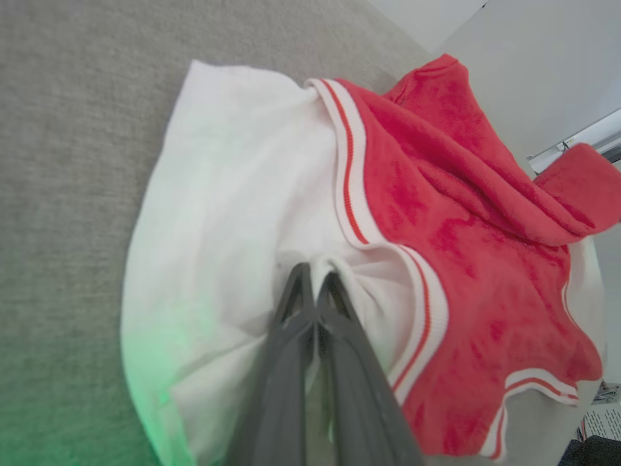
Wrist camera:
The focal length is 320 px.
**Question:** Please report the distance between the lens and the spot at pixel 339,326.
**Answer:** 77 millimetres

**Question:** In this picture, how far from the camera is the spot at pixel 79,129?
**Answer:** 82 millimetres

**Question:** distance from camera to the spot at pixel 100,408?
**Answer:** 69 millimetres

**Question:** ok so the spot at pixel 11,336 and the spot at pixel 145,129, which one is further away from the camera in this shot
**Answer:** the spot at pixel 145,129

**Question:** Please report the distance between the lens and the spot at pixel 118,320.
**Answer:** 75 millimetres

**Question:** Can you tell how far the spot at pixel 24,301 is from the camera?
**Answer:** 65 millimetres

